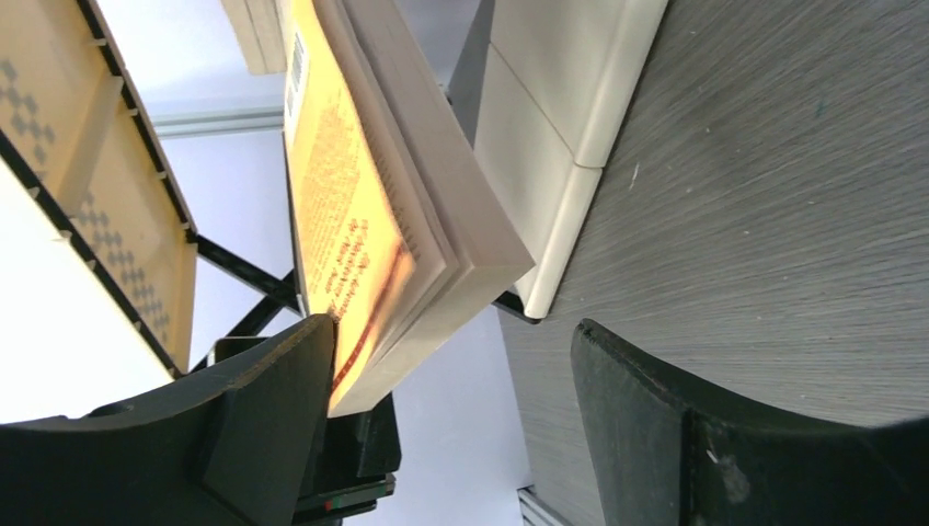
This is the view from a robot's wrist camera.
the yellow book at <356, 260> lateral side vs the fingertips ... left
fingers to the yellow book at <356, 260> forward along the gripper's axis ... 28 millimeters
